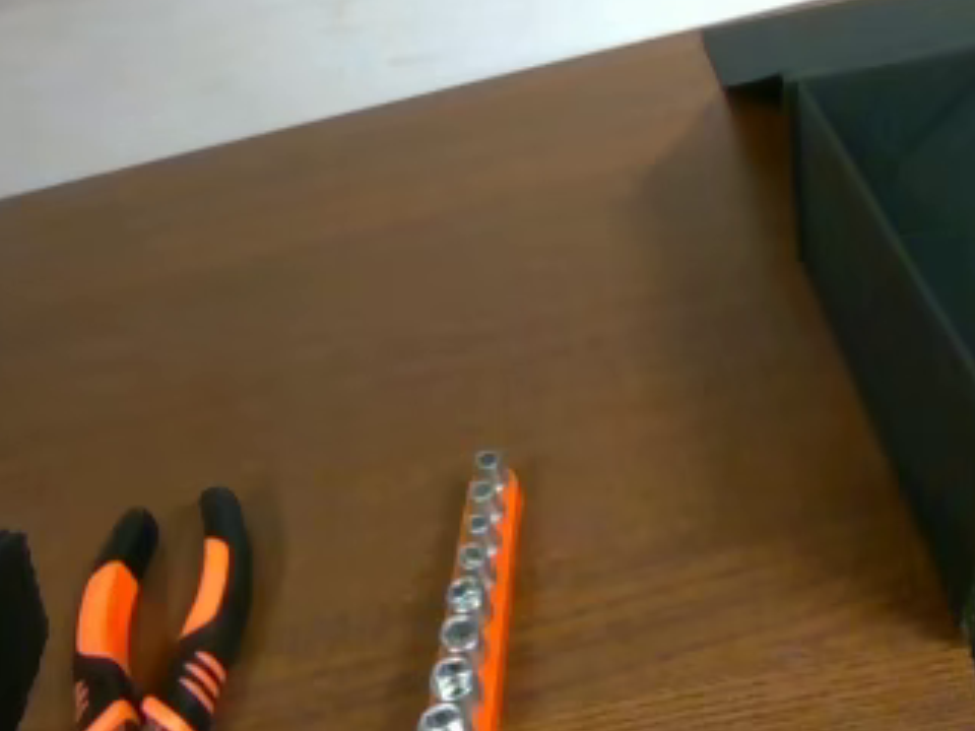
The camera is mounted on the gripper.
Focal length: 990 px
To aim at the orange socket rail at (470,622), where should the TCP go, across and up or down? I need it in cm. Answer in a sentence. Jog 1.0 centimeters left and 14.3 centimeters down.
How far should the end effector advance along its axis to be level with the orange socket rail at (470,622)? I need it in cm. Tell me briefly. Estimated 12.3 centimeters.
